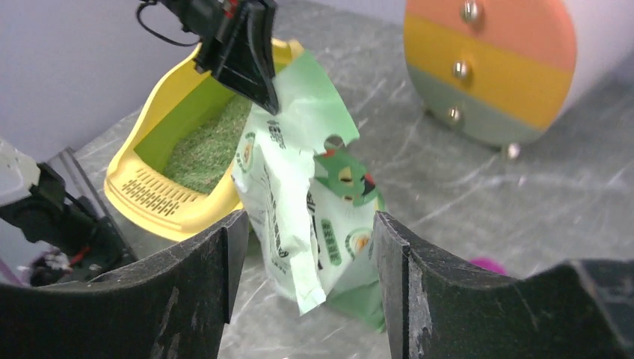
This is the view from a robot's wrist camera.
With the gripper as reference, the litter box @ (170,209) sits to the left.
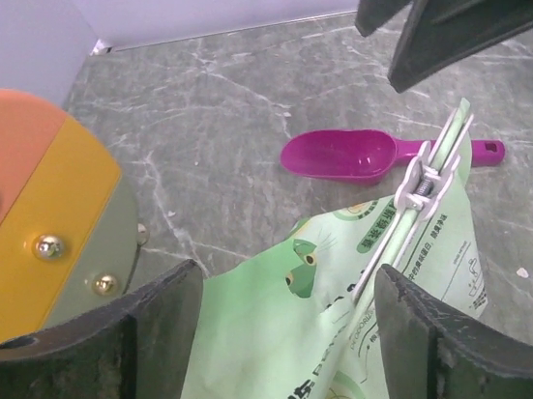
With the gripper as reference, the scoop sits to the right.
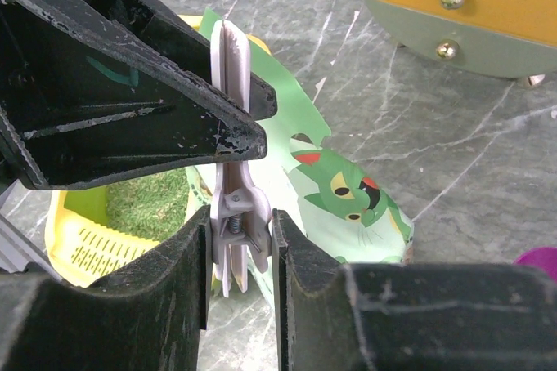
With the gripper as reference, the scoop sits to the right.
